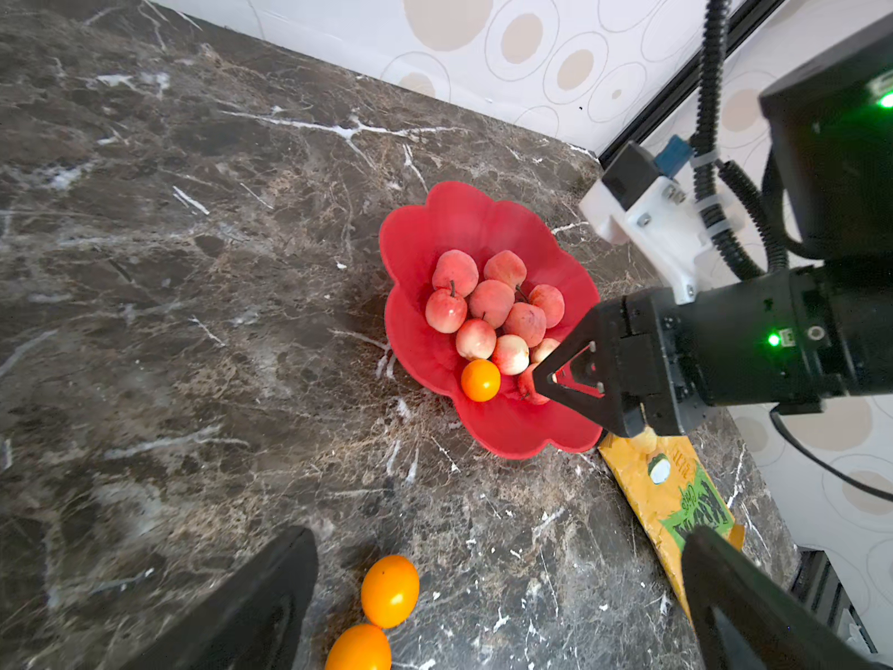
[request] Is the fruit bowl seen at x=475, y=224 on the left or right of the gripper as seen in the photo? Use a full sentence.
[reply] The lateral correction needed for the fruit bowl seen at x=475, y=224 is to the left.
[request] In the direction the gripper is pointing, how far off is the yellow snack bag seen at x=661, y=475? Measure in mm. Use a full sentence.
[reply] Counting only the direction the gripper points, the yellow snack bag seen at x=661, y=475 is ahead of the jaw tips by 228mm.
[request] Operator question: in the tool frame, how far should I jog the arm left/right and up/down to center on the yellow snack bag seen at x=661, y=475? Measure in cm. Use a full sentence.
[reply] In the gripper's frame, pointing the fingers straight at the yellow snack bag seen at x=661, y=475 calls for a shift of 17.3cm right and 21.6cm down.
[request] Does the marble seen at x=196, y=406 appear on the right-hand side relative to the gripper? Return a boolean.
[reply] False
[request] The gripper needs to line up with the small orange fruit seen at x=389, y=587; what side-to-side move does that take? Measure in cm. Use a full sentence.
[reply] The lateral move that lines the hand up with the small orange fruit seen at x=389, y=587 is 6.1cm left.
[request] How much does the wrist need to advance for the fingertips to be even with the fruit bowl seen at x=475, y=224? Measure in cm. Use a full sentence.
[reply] The along-axis distance from the fingertips to the fruit bowl seen at x=475, y=224 works out to 32.5cm.
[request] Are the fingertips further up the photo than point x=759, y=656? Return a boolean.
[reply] True.
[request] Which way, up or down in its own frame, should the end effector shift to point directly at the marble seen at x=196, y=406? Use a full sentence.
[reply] To aim directly at the marble seen at x=196, y=406, the end effector must shift, in its own frame, down.
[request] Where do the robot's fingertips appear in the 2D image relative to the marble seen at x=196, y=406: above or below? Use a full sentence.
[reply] In the 2D image, the robot's fingertips are below the marble seen at x=196, y=406.
